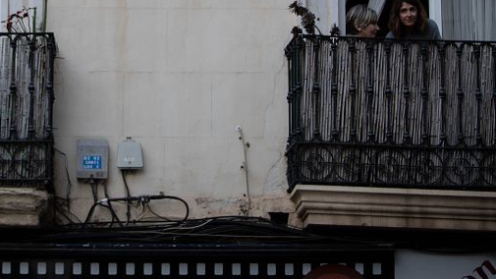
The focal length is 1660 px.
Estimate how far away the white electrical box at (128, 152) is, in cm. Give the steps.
Endpoints: (130, 137), (130, 171)
Actual size ≈ 26.4 cm
Apparent size = 171 − 137 = 34 px
Depth = focal length × actual size ÷ apparent size = 1660 × 26.4 ÷ 34 = 1288.9 cm
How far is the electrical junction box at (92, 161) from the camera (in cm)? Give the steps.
Endpoints: (92, 138), (92, 180)
Actual size ≈ 33.3 cm
Apparent size = 180 − 138 = 42 px
Depth = focal length × actual size ÷ apparent size = 1660 × 33.3 ÷ 42 = 1316.1 cm
